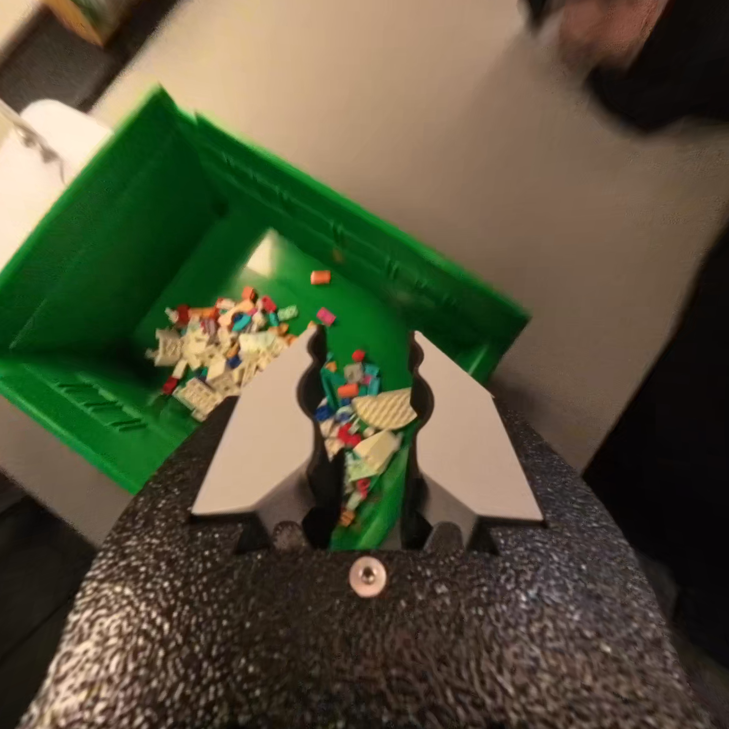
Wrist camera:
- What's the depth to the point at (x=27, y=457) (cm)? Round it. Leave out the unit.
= 28
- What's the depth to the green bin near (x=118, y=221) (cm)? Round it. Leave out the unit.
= 22
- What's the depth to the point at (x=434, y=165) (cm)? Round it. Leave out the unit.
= 29
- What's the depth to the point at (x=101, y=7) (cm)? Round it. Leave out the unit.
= 30
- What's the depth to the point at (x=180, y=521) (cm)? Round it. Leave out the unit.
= 6
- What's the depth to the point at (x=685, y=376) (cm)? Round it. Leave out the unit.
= 27
